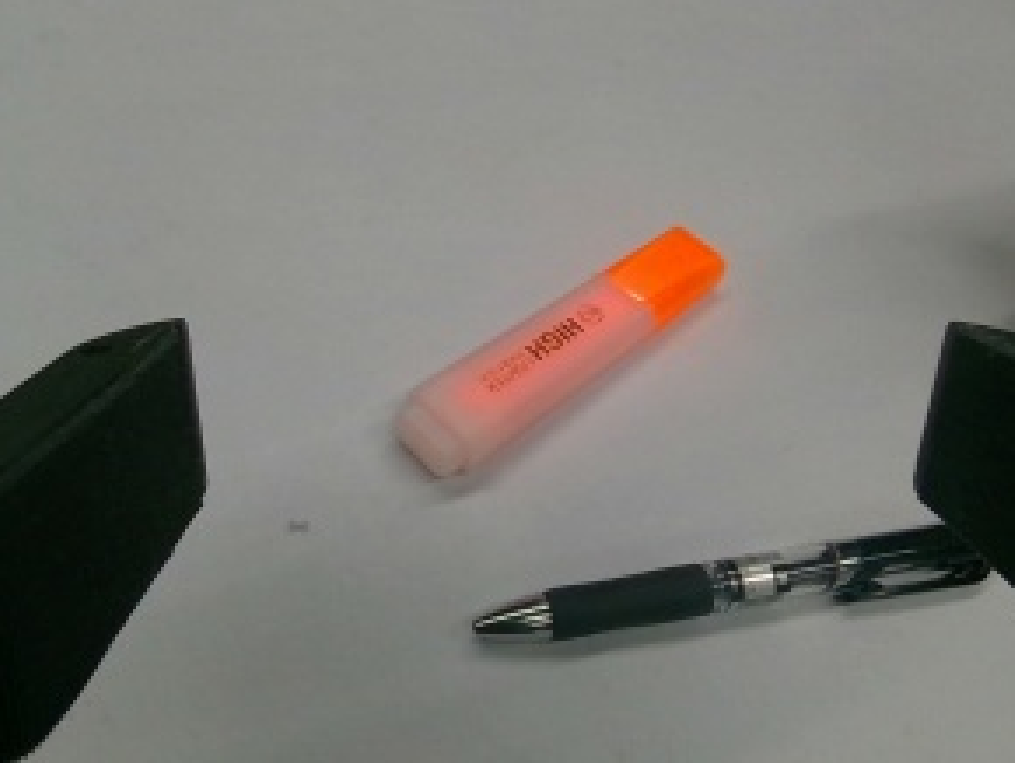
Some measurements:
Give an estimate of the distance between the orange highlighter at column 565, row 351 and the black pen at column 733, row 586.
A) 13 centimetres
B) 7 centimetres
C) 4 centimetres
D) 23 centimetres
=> B)
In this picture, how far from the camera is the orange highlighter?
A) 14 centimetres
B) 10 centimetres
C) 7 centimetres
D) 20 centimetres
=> D)
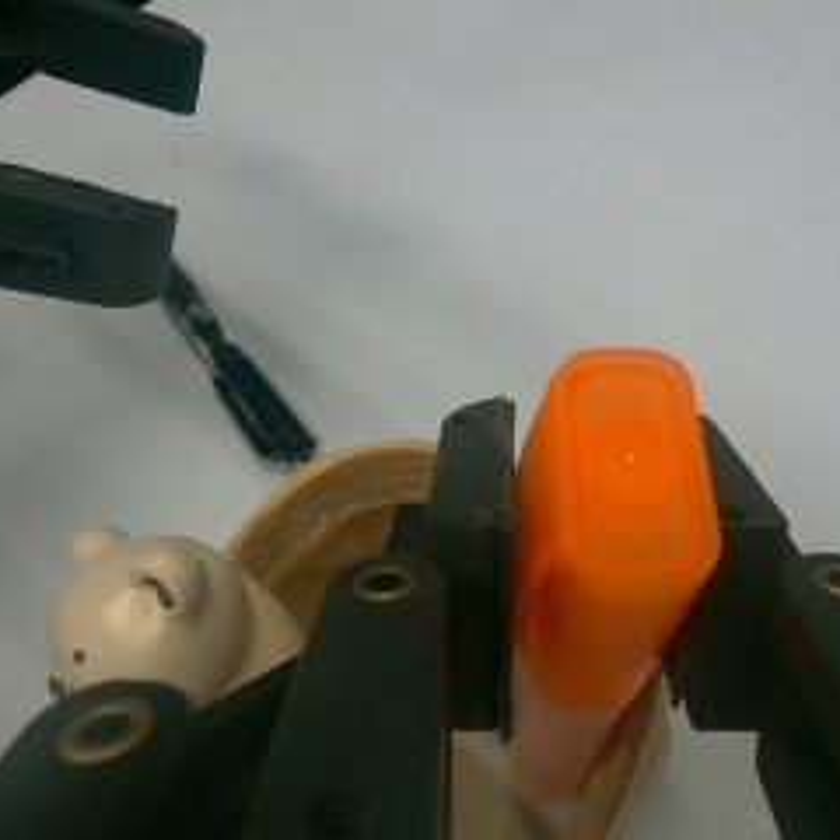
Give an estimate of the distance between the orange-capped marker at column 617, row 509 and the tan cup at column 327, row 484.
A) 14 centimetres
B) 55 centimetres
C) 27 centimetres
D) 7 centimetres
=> D)
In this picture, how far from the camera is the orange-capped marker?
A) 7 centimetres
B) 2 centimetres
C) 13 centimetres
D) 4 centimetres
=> A)
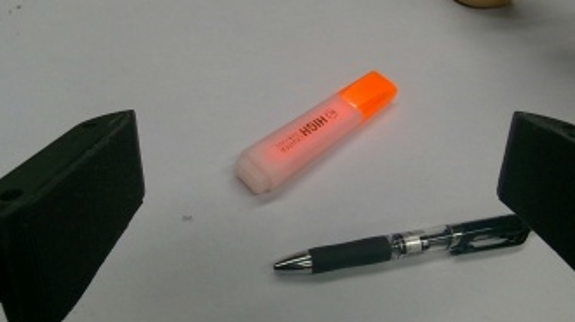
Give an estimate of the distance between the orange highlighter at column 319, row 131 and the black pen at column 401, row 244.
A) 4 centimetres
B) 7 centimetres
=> B)
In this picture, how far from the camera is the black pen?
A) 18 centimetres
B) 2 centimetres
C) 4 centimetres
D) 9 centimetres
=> A)
